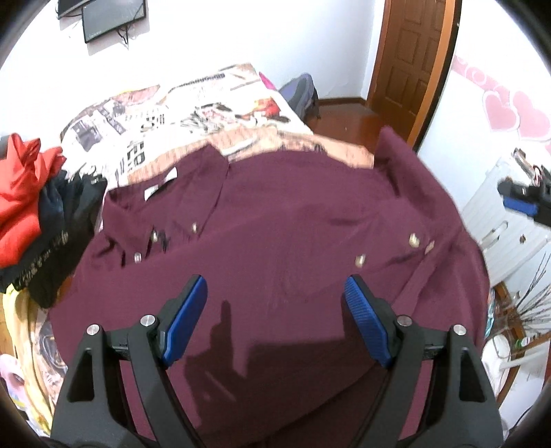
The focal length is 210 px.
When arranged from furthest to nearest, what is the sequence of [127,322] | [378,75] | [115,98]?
[378,75] → [115,98] → [127,322]

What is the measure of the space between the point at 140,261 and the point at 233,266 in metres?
0.12

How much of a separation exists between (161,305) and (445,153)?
4.299 feet

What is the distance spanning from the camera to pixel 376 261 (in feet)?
0.53

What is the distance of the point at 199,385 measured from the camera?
0.378ft

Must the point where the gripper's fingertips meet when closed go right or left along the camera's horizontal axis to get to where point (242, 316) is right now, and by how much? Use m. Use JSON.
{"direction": "left", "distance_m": 0.025}

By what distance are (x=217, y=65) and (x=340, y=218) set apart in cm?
144.5

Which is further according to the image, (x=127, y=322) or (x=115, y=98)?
(x=115, y=98)

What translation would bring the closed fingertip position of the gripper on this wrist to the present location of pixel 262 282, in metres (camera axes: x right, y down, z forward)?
(-0.011, 0.012, 0.030)

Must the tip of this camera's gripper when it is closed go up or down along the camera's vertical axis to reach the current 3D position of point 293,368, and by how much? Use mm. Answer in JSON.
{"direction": "down", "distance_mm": 63}

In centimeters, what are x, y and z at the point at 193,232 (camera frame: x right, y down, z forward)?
(-8.9, 1.0, 21.6)

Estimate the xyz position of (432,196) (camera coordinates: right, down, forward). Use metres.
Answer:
(0.194, -0.032, 0.209)

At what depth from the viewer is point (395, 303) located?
13.4 centimetres

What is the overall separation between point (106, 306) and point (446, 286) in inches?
13.40

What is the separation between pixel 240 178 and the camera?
0.25 m

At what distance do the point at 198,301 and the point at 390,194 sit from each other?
0.846 feet

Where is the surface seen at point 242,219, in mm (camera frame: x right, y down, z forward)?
(-35, -4, 218)

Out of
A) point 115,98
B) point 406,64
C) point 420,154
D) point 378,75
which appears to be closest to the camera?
point 115,98

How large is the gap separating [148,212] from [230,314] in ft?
0.61

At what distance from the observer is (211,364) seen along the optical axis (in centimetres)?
12.6

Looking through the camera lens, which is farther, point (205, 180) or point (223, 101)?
point (223, 101)

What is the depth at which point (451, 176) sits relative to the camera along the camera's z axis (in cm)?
83.7

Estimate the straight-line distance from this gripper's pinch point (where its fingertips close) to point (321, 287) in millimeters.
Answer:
42

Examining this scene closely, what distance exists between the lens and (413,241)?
178 mm

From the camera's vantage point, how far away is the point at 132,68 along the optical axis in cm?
80.1

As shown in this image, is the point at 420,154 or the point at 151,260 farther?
the point at 420,154

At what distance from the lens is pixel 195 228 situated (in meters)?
0.22
